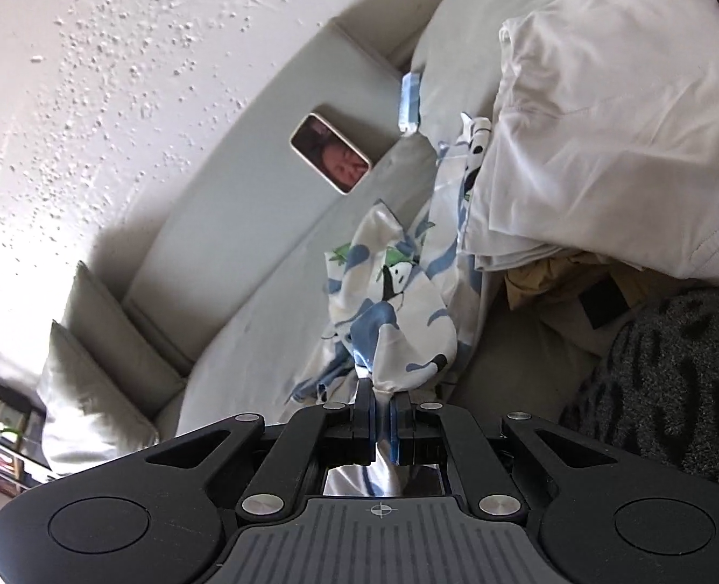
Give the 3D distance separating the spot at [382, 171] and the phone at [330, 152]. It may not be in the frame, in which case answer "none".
12.2 cm.
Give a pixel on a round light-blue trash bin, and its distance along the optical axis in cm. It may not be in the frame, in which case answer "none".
none
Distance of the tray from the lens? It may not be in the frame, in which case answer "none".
none
